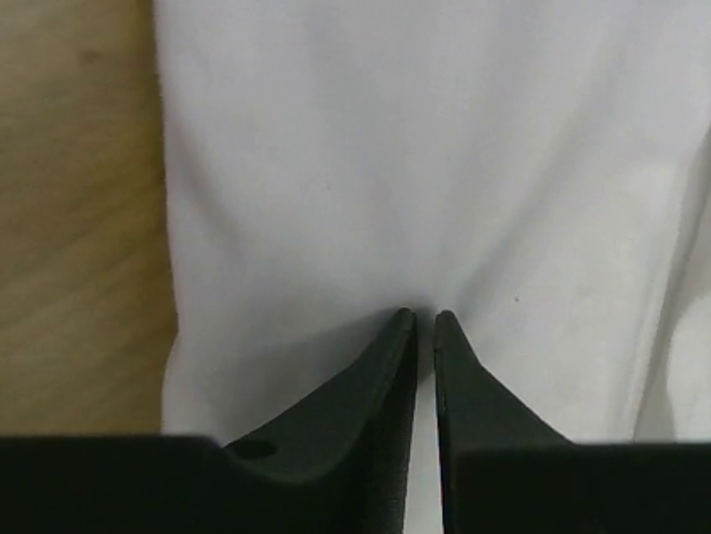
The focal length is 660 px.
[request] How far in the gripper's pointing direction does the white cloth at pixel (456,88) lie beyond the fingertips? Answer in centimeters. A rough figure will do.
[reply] 3
